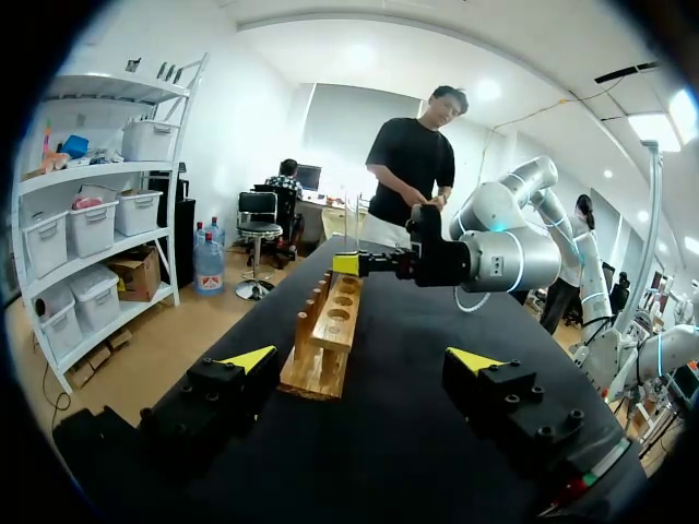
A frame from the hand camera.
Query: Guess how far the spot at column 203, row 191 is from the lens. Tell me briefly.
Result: About 1.79 m from the camera.
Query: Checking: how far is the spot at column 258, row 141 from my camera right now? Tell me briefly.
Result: It's about 2.32 m away.
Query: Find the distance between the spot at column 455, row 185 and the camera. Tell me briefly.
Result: Estimated at 2.67 m.
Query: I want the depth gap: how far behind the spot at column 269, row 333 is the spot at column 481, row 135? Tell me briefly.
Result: Around 2.13 m, I think.
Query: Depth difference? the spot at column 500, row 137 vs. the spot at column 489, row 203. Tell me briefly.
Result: About 1.99 m further away.
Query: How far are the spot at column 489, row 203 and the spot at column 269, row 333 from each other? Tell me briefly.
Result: Straight line: 0.43 m.
